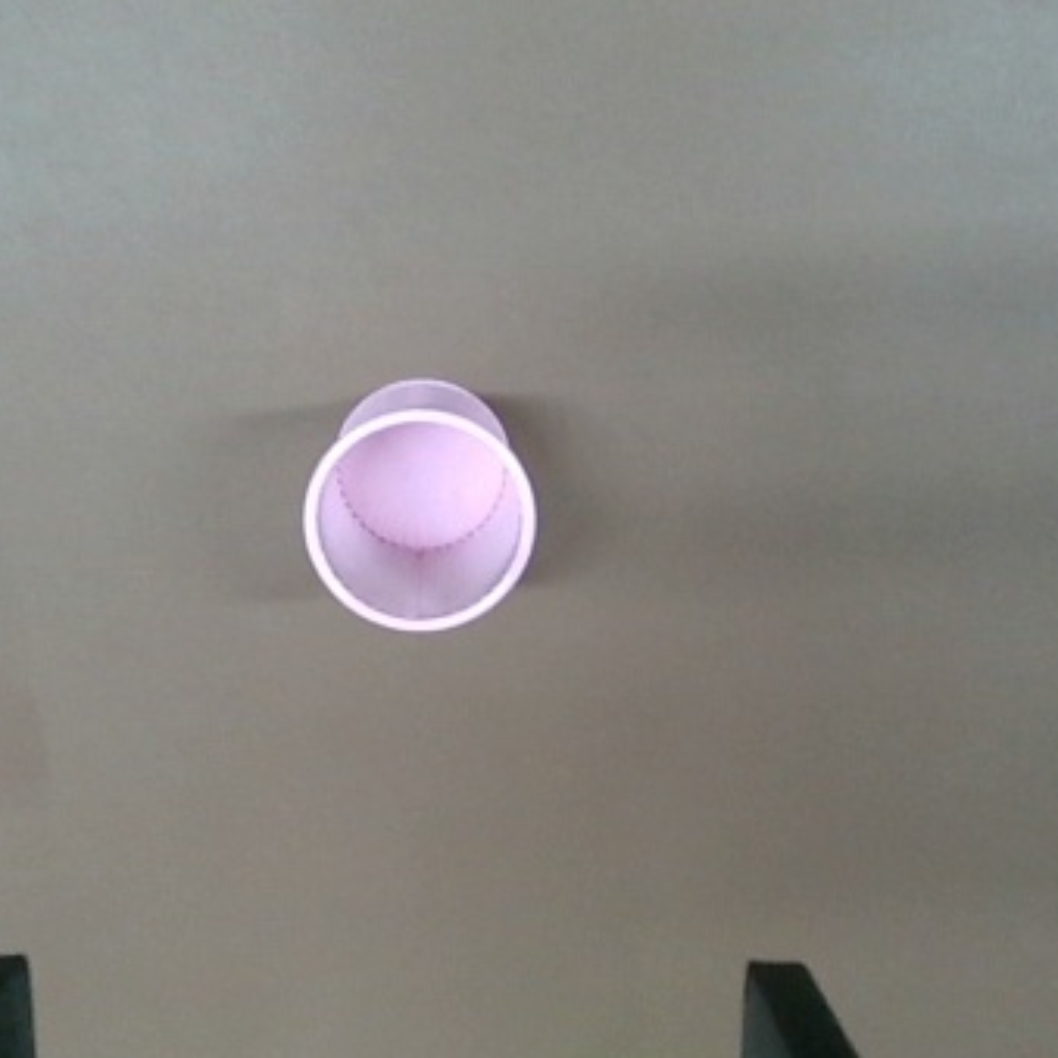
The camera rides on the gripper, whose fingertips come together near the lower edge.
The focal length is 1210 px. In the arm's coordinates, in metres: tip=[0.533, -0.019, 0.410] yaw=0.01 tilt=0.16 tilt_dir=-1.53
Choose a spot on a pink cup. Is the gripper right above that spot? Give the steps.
Pink cup: at (416, 507)
Where the gripper would land: (437, 500)
Gap right in the picture ≈ -0.010 m
Gap up in the picture ≈ -0.003 m
Picture right, in the arm's axes = (cos(yaw), sin(yaw)) = (cos(0.01), sin(0.01)) = (1.000, 0.010)
Picture up, in the arm's axes = (-sin(yaw), cos(yaw)) = (-0.010, 1.000)
Move = gap right * picture right + gap up * picture up = -0.010 * (1.000, 0.010) + (-0.003) * (-0.010, 1.000) = (-0.010, -0.003) m
Goal = tip + move = (0.533, -0.019) + (-0.010, -0.003) = (0.523, -0.022) m
Distance to move = sqrt((-0.010)^2 + (-0.003)^2) = 0.010 m
Lined up (within 0.02 m)? 0.010 < 0.02, so yes
